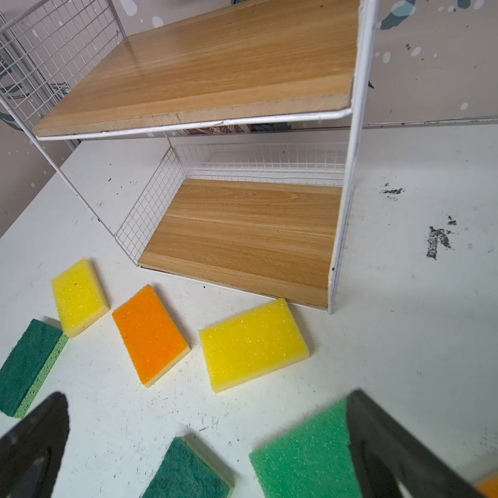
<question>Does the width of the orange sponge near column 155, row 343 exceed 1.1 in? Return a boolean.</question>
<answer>true</answer>
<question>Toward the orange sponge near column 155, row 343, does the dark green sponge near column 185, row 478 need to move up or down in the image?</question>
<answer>up</answer>
